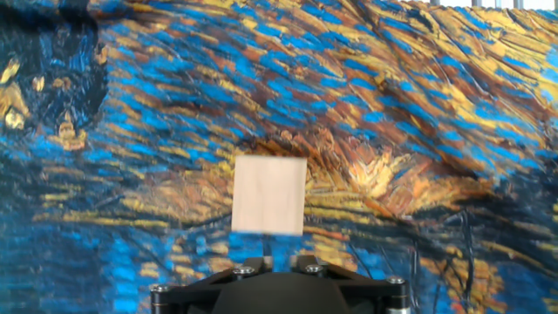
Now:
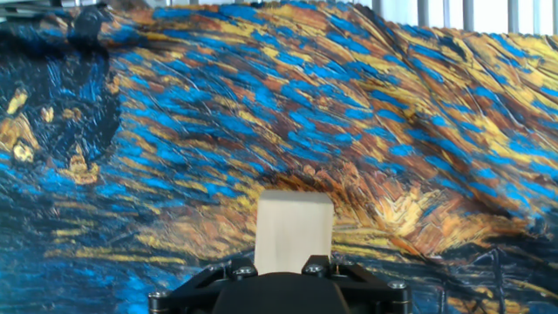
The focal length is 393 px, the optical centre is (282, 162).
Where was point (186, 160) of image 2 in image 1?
[169, 126]
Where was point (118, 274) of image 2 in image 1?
[103, 237]
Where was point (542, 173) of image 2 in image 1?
[507, 137]
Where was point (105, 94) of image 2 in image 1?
[93, 64]
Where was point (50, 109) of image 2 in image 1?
[41, 78]
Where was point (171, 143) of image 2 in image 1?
[155, 110]
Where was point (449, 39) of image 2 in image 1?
[416, 11]
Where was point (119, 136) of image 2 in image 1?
[106, 104]
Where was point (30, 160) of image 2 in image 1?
[21, 127]
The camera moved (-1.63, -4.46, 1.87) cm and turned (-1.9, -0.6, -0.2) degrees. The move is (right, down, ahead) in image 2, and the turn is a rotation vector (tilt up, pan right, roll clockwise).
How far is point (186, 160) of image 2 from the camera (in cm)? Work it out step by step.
In image 1: (169, 126)
Lens distortion: small
Corrected for the turn = (169, 126) rotated by (1.9, 0.6, 0.2) degrees = (173, 113)
Disparity in y = 113 - 160 = -47 px
Pixels from centre = 113 - 162 = -49 px
Depth = (focal length * move down - pixels from centre * move ahead) / disparity = (393 * (-4.46) - (-49) * 1.87) / (-47) = (-1752.78 - (-91.63)) / (-47) = -1661.15 / (-47) = 35.3 cm
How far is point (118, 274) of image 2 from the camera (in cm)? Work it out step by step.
In image 1: (103, 237)
Lens distortion: small
Corrected for the turn = (103, 237) rotated by (1.9, 0.6, 0.2) degrees = (109, 223)
Disparity in y = 223 - 274 = -51 px
Pixels from centre = 223 - 162 = 61 px
Depth = (focal length * move down - pixels from centre * move ahead) / disparity = (393 * (-4.46) - 61 * 1.87) / (-51) = (-1752.78 - 114.07) / (-51) = -1866.85 / (-51) = 36.6 cm
